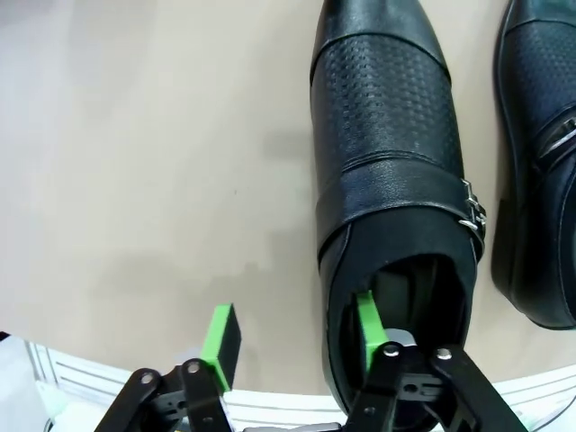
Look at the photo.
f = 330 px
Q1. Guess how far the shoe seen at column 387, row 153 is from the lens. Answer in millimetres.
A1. 125 mm

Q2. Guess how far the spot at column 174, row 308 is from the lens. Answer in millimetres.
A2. 217 mm

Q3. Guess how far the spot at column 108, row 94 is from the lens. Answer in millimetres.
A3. 192 mm

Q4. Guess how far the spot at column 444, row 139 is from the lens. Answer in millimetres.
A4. 131 mm

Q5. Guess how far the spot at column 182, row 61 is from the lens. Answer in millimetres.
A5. 188 mm

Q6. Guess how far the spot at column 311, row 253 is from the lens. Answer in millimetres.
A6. 207 mm

